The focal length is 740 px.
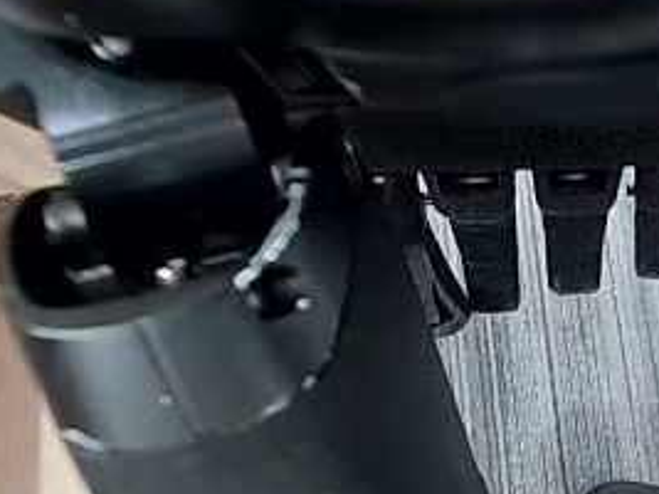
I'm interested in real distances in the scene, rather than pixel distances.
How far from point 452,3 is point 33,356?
0.04m

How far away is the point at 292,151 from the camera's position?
65mm

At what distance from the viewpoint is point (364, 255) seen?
6.7cm

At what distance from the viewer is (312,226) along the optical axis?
6.4 centimetres

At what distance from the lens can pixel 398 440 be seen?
0.07 meters

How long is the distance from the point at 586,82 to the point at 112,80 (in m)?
0.04

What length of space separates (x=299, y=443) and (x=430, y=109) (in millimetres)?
30

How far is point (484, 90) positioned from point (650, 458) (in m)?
0.53

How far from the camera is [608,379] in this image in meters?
0.54

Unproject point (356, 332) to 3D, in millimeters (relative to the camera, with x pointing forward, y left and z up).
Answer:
(66, -2, -7)

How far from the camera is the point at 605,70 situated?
0.05 meters

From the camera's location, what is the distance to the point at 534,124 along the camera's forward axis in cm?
6.3

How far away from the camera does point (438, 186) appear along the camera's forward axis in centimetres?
8.8

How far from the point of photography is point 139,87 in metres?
0.06

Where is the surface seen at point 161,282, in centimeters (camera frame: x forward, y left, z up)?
(6.7, 1.3, -0.3)

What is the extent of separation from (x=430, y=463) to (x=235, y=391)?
0.03 m

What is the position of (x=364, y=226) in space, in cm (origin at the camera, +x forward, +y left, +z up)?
(6.8, -0.3, 0.2)
